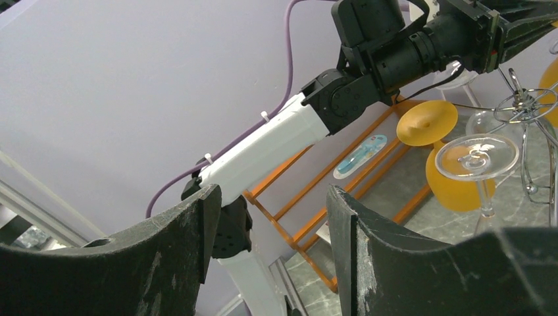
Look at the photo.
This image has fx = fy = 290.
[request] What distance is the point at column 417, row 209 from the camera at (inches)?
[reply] The point at column 417, row 209 has a depth from the camera of 27.5 in.
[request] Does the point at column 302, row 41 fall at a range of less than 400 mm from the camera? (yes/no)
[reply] no
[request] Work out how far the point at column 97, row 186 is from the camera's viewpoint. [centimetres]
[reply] The distance from the camera to the point at column 97, row 186 is 69.1 cm.
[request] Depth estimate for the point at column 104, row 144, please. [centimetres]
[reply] The z-distance from the camera to the point at column 104, row 144 is 67.5 cm.
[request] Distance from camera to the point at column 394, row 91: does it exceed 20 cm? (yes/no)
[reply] yes
